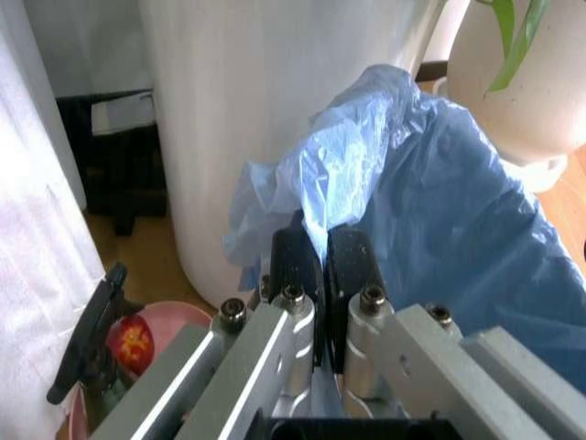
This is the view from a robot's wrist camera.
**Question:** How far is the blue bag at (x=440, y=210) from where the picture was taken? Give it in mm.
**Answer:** 219 millimeters.

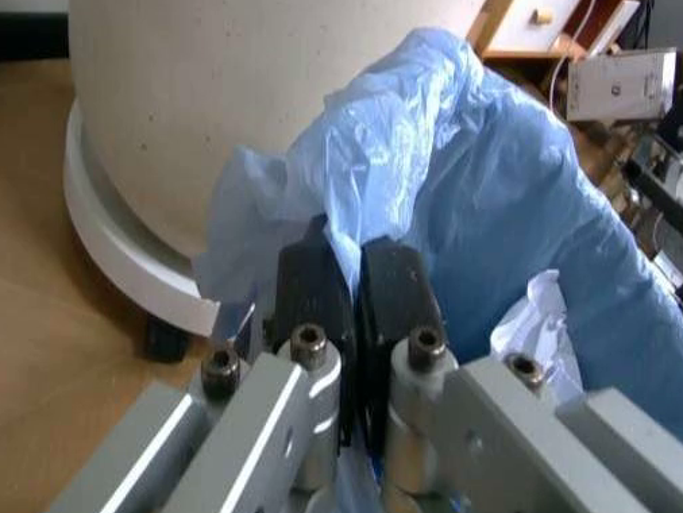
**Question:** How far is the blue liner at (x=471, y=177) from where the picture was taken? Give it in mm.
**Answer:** 217 millimeters.

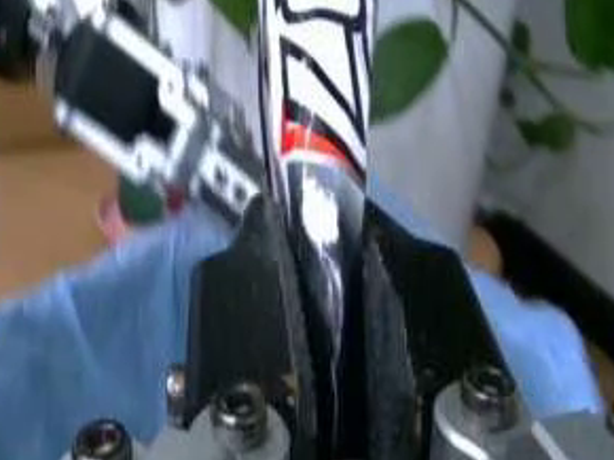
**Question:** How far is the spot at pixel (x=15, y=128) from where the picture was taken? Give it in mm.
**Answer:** 1252 millimeters.

